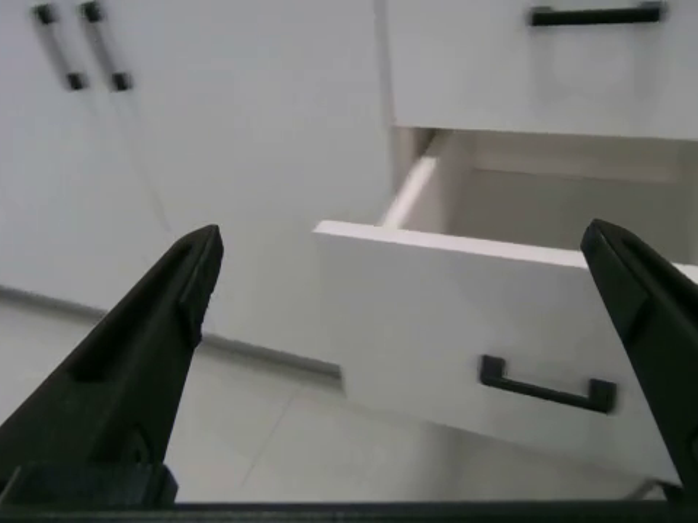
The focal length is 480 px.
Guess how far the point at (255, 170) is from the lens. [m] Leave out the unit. 0.625
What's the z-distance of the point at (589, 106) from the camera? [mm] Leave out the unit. 422
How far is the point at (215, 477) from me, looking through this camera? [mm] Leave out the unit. 789
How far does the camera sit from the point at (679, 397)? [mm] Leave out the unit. 86
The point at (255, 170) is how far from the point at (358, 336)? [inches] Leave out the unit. 12.3
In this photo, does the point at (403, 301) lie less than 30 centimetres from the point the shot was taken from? no
